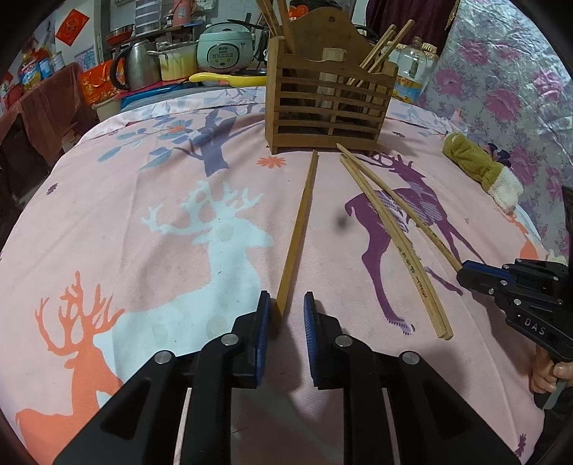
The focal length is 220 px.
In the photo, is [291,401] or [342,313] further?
[342,313]

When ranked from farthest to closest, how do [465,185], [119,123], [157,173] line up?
[119,123], [465,185], [157,173]

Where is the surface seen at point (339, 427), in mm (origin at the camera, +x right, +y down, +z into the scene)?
(27, 96, 83)

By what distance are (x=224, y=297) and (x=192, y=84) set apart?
29.38 inches

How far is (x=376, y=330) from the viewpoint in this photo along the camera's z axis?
12.0cm

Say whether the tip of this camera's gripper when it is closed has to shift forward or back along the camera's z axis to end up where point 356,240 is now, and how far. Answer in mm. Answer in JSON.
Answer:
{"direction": "forward", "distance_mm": 33}

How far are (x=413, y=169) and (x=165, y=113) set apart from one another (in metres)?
0.435

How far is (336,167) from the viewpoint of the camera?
229 mm

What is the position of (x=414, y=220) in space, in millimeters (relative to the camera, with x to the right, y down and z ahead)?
(124, -23, 189)

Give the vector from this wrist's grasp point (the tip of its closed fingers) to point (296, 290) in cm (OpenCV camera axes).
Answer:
(0.6, -0.6, 0.2)

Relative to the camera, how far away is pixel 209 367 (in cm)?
6.1

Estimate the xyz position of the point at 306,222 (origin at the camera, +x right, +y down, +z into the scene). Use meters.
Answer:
(0.015, -0.016, 0.169)

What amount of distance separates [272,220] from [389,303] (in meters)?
0.104

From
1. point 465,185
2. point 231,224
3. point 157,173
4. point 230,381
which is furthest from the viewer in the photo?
point 465,185

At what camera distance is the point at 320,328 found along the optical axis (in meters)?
0.088

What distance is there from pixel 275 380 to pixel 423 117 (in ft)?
2.335

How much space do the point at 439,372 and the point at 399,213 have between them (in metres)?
0.147

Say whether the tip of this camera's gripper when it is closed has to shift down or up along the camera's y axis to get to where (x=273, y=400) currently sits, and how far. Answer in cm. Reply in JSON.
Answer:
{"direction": "down", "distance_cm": 4.4}

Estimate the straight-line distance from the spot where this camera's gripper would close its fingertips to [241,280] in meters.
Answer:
0.031

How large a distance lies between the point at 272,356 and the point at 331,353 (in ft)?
0.145

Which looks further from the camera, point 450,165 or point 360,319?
point 450,165

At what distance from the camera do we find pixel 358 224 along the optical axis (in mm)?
175

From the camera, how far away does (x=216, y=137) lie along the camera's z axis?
0.804 feet

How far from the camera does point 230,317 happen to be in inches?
4.60

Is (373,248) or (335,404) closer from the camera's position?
(335,404)

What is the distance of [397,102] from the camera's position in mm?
485

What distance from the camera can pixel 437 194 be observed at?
0.738 feet
